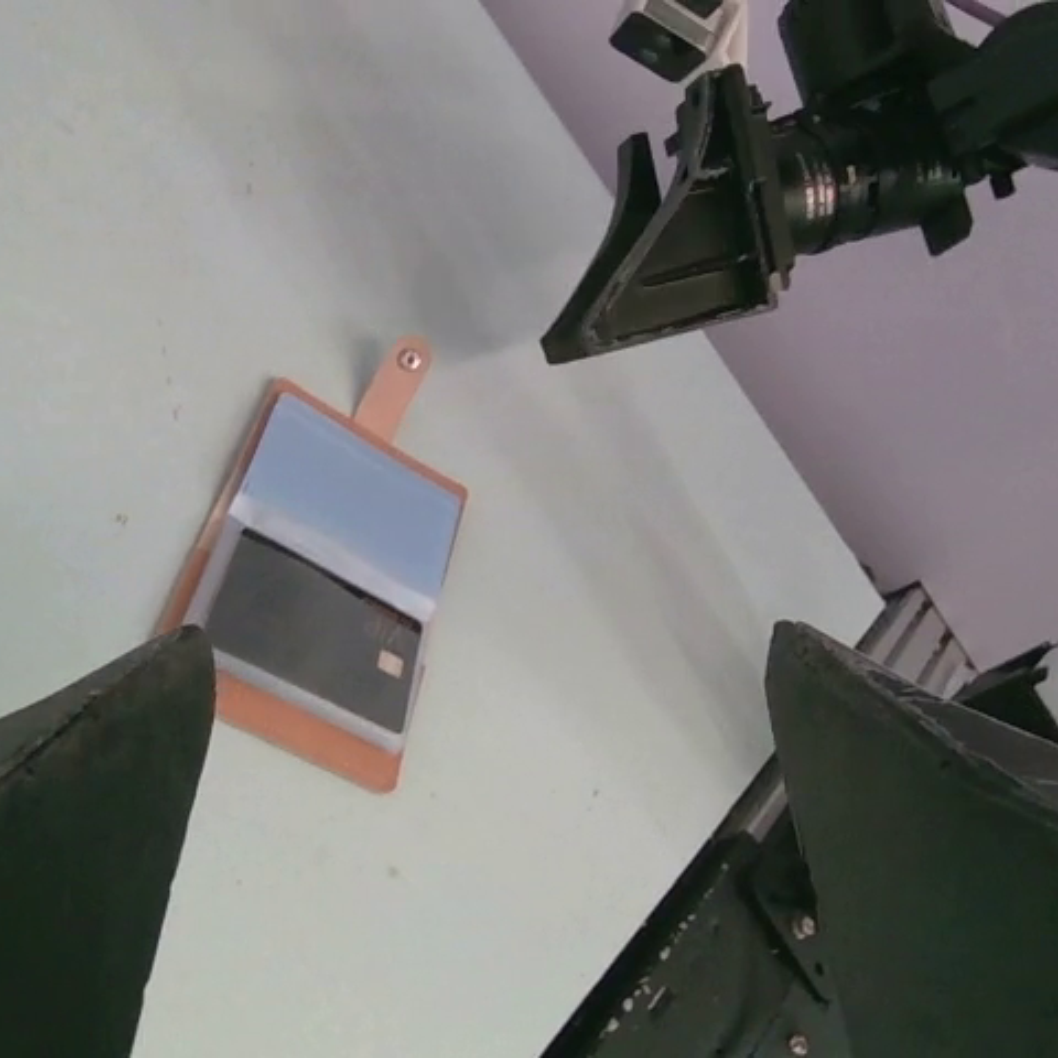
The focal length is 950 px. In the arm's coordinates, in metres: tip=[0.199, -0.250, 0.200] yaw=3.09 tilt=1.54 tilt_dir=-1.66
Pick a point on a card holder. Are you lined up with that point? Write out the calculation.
Card holder: pixel (309, 585)
Going straight down, the gripper lands at: (72, 916)
Gap right in the image ≈ 0.053 m
Gap up in the image ≈ 0.130 m
Image right, in the arm's axes = (cos(yaw), sin(yaw)) = (cos(3.09), sin(3.09)) = (-0.999, 0.052)
Image up, in the arm's axes = (-sin(yaw), cos(yaw)) = (-0.052, -0.999)
Move = gap right · image right + gap up · image up = 0.053 · (-0.999, 0.052) + 0.130 · (-0.052, -0.999) = (-0.060, -0.127) m
Goal = tip + move = (0.199, -0.250) + (-0.060, -0.127) = (0.139, -0.377) m
Length of the move = √((-0.060)² + (-0.127)²) = 0.140 m
Lined up (within 0.02 m)? 0.140 ≥ 0.02, so no
